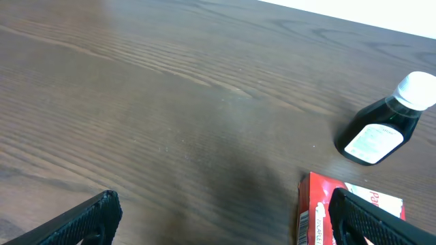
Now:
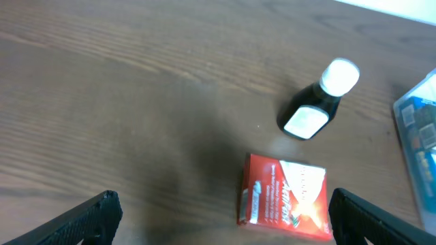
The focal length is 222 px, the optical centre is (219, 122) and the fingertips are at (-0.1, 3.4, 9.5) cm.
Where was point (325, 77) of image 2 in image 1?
[402, 87]
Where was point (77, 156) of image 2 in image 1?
[127, 158]
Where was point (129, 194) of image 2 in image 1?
[175, 203]
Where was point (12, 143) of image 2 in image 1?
[72, 140]
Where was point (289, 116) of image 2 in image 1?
[352, 135]
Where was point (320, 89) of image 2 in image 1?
[396, 102]
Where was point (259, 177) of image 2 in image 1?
[321, 198]
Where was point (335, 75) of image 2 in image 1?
[416, 85]
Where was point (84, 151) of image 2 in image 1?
[134, 154]
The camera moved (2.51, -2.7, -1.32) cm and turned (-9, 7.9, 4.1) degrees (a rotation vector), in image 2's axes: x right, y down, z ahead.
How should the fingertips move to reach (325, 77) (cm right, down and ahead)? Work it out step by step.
Match in image 1: (402, 87)
Lens distortion: small
Without the rotation = (402, 87) rotated by (9, -7.9, -4.1) degrees = (358, 44)
Shift in x = 358 − 325 = 33 px
Pixels from centre = 358 − 219 = 139 px
Depth = (focal length × move right − pixels from centre × move ahead) / shift = (222 × 2.51 − 139 × (-1.32)) / 33 = (557.22 − (-183.48)) / 33 = 740.7 / 33 = 22.4 cm
Right of the camera = (x − centre x) × depth / focal length = (325 − 219) × 22.4 / 222 = 10.7 cm
Down from the camera = (y − centre y) × depth / focal length = (77 − 122) × 22.4 / 222 = -4.5 cm
From the fingertips = (right, down, depth) − fingertips = (10.7, -4.5, 22.4) − (-0.1, 3.4, 9.5) = (10.8, -7.9, 12.9) cm
Between the fingers? no
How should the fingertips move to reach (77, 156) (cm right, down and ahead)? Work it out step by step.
Match in image 1: (127, 158)
Lens distortion: small
Without the rotation = (127, 158) rotated by (9, -7.9, -4.1) degrees = (92, 132)
Shift in y = 132 − 156 = -24 px
Pixels from centre = 132 − 122 = 10 px
Depth = (focal length × move down − pixels from centre × move ahead) / shift = (222 × (-2.7) − 10 × (-1.32)) / (-24) = (-599.4 − (-13.2)) / (-24) = -586.2 / (-24) = 24.4 cm
Right of the camera ≈ -15.8 cm
Down from the camera ≈ 3.7 cm
From the fingertips = (right, down, depth) − fingertips = (-15.8, 3.7, 24.4) − (-0.1, 3.4, 9.5) = (-15.7, 0.3, 14.9) cm
Between the fingers? no
